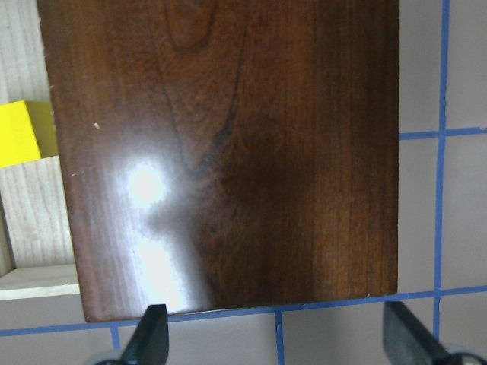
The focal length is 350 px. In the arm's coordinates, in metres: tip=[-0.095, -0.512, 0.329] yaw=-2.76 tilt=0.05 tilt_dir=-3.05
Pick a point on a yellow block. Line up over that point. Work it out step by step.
Yellow block: at (27, 137)
Going straight down, the gripper lands at: (254, 236)
Error right in the image: about -0.188 m
Error up in the image: about 0.084 m
Image right, in the arm's axes = (cos(yaw), sin(yaw)) = (cos(-2.76), sin(-2.76)) = (-0.928, -0.372)
Image up, in the arm's axes = (-sin(yaw), cos(yaw)) = (0.372, -0.928)
Move = error right * image right + error up * image up = -0.188 * (-0.928, -0.372) + 0.084 * (0.372, -0.928) = (0.206, -0.008) m
New position = tip + move = (-0.095, -0.512) + (0.206, -0.008) = (0.111, -0.520) m
Length of the move = sqrt(0.206^2 + (-0.008)^2) = 0.206 m
Lined up before moving (within 0.02 m)? 0.206 >= 0.02, so no
